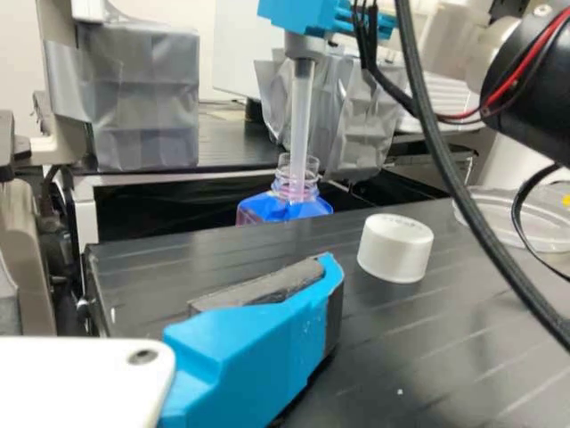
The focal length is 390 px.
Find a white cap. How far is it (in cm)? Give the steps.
Location: (396, 242)
Endpoints: (361, 240), (428, 256)
Apparent span = sqrt((428 - 361)^2 + (256 - 240)^2) = 69 px
True span ≈ 3.7 cm
Distance = focal length * true span / apparent span = 390 * 3.7 / 69 = 20.9 cm
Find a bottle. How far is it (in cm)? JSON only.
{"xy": [273, 205], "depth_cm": 31.2}
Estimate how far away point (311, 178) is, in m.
0.323
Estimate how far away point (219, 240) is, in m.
0.241
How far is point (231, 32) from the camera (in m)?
0.619
